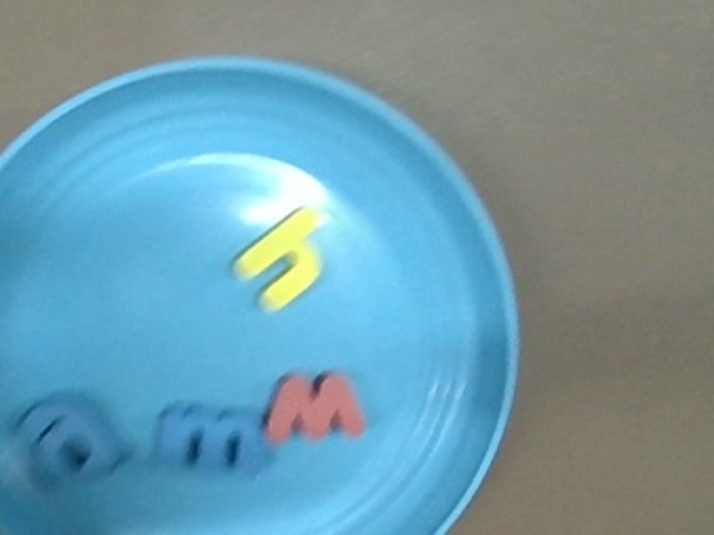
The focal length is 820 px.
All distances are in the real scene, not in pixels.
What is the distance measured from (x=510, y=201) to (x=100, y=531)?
191 mm

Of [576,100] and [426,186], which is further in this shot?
[576,100]

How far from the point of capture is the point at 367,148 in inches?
11.15

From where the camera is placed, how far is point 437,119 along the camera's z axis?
29.9 centimetres

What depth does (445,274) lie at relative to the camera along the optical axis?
295 millimetres

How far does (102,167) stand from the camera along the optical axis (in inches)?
10.61

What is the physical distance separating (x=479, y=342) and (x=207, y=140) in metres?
0.118

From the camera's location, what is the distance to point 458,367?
29.8cm

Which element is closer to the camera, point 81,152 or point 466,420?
point 81,152

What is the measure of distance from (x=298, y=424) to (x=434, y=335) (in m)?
0.059

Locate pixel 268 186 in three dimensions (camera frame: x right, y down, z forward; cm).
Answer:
(-3.1, -2.8, 28.5)

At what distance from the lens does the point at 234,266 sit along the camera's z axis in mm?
286

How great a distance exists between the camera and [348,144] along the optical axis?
0.929ft

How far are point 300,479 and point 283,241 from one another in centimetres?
8.9

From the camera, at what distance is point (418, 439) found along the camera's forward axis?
0.301 metres

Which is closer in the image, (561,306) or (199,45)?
(199,45)

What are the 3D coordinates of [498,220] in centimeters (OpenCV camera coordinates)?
(5.0, -1.7, 30.7)

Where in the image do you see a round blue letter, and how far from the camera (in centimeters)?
(62,441), 27.5 centimeters
